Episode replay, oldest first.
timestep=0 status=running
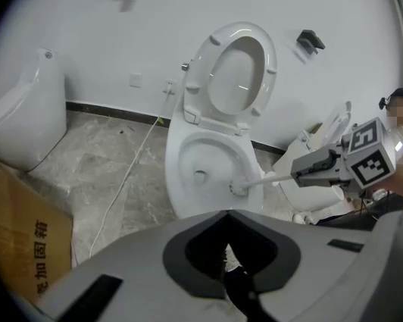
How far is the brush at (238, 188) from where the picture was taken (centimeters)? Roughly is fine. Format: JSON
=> {"value_cm": 43}
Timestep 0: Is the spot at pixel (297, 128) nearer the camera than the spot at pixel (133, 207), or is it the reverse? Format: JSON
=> {"value": "spot at pixel (133, 207)"}
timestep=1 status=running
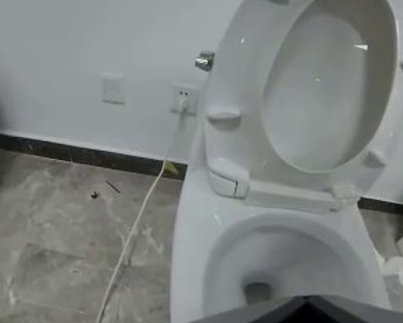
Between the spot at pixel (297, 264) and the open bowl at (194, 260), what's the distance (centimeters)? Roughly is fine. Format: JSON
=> {"value_cm": 28}
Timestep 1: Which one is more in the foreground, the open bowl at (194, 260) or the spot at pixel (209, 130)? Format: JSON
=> {"value": "open bowl at (194, 260)"}
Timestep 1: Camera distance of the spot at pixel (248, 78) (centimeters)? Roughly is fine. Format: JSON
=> {"value_cm": 28}
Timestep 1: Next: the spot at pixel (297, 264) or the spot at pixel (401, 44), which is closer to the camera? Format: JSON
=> {"value": "spot at pixel (401, 44)"}
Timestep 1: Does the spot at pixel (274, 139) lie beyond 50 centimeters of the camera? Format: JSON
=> {"value": false}
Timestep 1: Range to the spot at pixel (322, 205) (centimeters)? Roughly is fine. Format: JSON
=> {"value_cm": 33}
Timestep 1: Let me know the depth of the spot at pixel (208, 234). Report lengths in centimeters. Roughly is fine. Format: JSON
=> {"value_cm": 31}
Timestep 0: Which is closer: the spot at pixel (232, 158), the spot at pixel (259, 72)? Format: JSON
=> {"value": "spot at pixel (259, 72)"}
